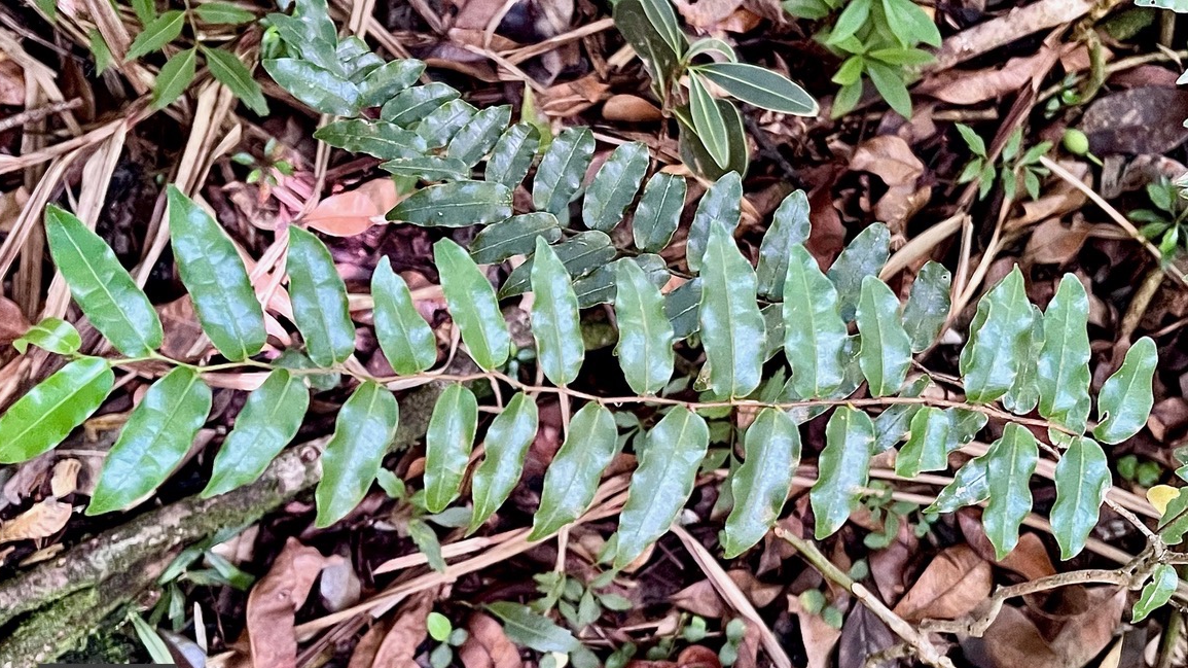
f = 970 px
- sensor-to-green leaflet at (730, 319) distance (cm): 26.1
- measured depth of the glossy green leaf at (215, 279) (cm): 25.8
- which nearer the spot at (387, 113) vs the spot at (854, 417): spot at (854, 417)
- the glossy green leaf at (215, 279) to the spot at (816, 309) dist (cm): 16.0
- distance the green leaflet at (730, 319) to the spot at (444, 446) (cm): 8.5
